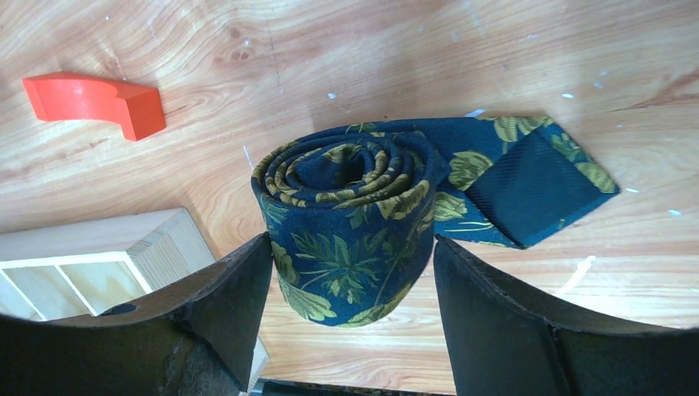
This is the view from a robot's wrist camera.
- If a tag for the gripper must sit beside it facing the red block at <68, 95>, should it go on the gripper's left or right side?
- Left.
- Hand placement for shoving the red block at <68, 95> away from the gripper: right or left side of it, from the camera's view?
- Right.
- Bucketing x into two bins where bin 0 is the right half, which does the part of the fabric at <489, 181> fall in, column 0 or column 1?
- Column 0.
